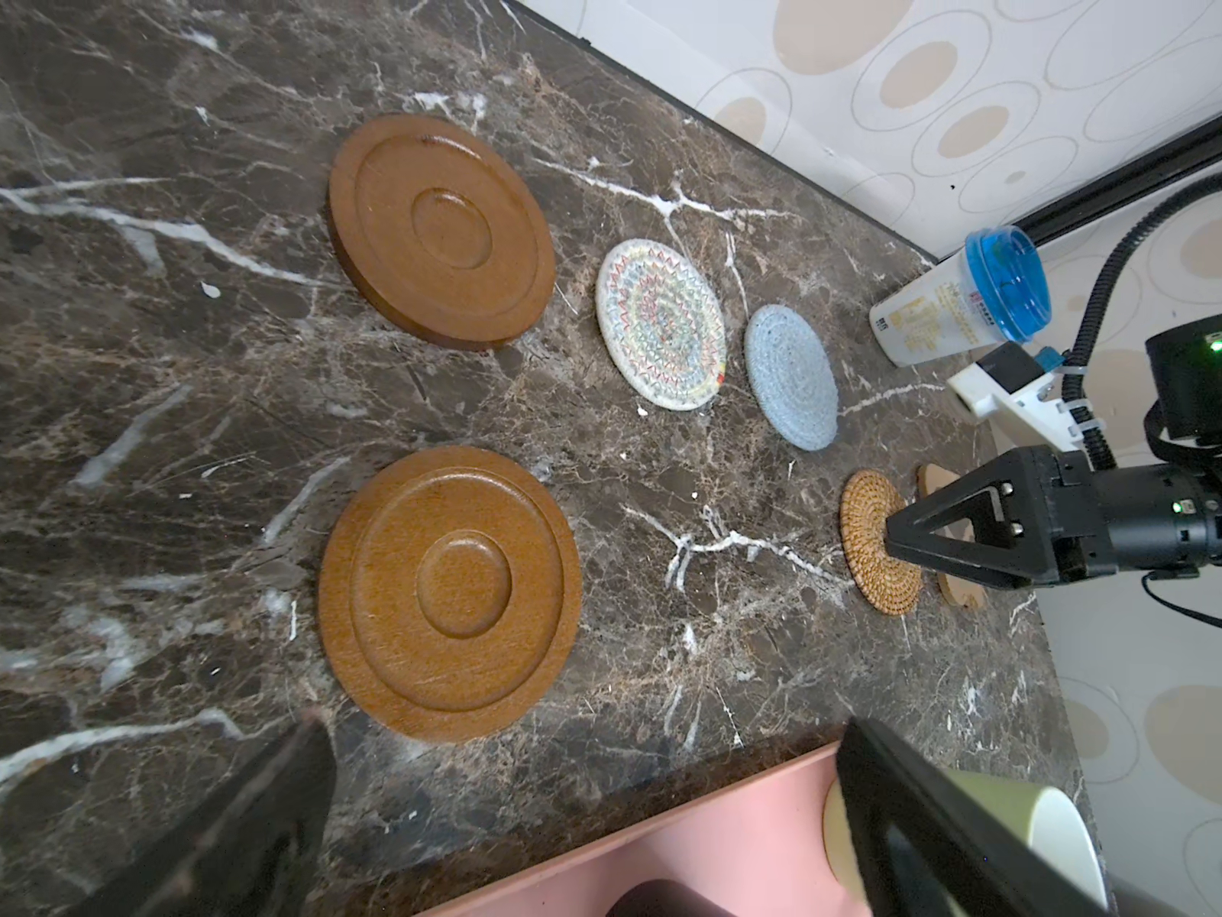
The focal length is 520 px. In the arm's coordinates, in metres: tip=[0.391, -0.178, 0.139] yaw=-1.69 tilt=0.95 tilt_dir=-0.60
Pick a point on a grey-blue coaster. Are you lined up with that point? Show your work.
Grey-blue coaster: pixel (790, 371)
Spot straight below the gripper: (405, 705)
Gap right in the picture ~ 0.257 m
Gap up in the picture ~ 0.201 m
Picture right, in the arm's axes = (cos(yaw), sin(yaw)) = (cos(-1.69), sin(-1.69)) = (-0.119, -0.993)
Picture up, in the arm's axes = (-sin(yaw), cos(yaw)) = (0.993, -0.119)
Move = gap right * picture right + gap up * picture up = 0.257 * (-0.119, -0.993) + 0.201 * (0.993, -0.119) = (0.169, -0.279) m
New position = tip + move = (0.391, -0.178) + (0.169, -0.279) = (0.560, -0.457) m
Length of the move = sqrt(0.169**2 + (-0.279)**2) = 0.326 m
Lined up (within 0.02 m)? 0.326 >= 0.02, so no
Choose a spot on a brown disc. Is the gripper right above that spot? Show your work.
Brown disc: pixel (449, 578)
Spot straight below the gripper: (405, 705)
Gap right in the picture ~ 0.014 m
Gap up in the picture ~ 0.044 m
Picture right, in the arm's axes = (cos(yaw), sin(yaw)) = (cos(-1.69), sin(-1.69)) = (-0.119, -0.993)
Picture up, in the arm's axes = (-sin(yaw), cos(yaw)) = (0.993, -0.119)
Move = gap right * picture right + gap up * picture up = 0.014 * (-0.119, -0.993) + 0.044 * (0.993, -0.119) = (0.042, -0.019) m
New position = tip + move = (0.391, -0.178) + (0.042, -0.019) = (0.433, -0.197) m
Length of the move = sqrt(0.042**2 + (-0.019)**2) = 0.046 m
Lined up (within 0.02 m)? 0.046 >= 0.02, so no
